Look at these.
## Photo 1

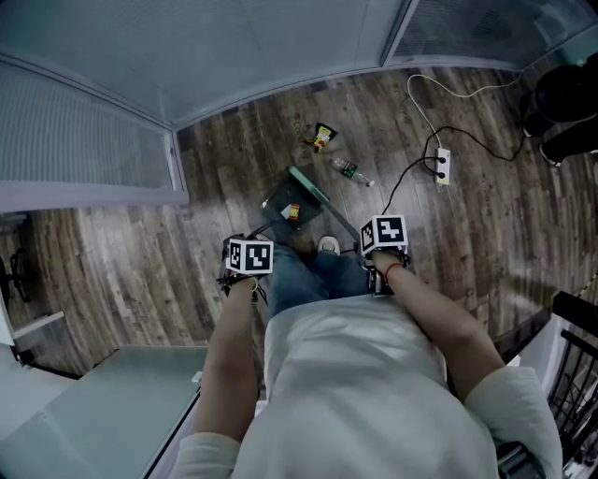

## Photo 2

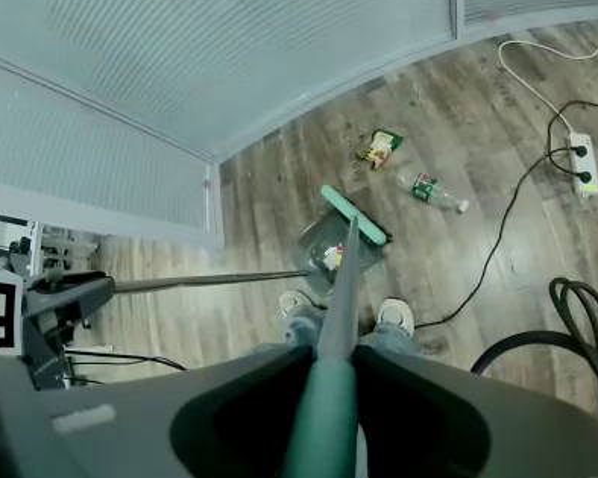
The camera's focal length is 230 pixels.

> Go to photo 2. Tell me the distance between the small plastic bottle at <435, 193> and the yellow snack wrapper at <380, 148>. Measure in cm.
~24.8 cm
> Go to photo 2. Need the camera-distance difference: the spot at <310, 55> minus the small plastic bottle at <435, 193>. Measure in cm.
~12.3 cm
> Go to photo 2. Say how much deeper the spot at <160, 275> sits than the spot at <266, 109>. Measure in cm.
~45.6 cm
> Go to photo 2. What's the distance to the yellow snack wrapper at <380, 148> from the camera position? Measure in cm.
~71.0 cm
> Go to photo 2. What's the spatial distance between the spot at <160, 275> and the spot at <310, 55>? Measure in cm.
~145.1 cm
